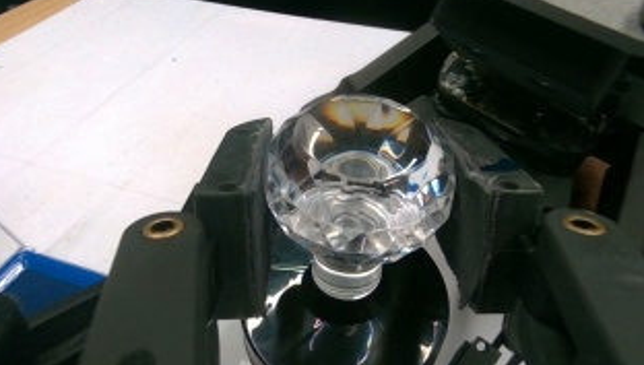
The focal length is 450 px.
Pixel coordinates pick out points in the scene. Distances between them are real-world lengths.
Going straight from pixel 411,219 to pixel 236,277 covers 0.032 meters.
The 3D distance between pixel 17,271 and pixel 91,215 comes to 0.055 meters.
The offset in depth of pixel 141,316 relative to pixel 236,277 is -0.024 meters.
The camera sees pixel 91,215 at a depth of 0.260 meters.
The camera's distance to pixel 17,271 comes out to 0.211 meters.
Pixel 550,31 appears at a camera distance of 0.092 meters.
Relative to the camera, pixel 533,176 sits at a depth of 0.125 meters.
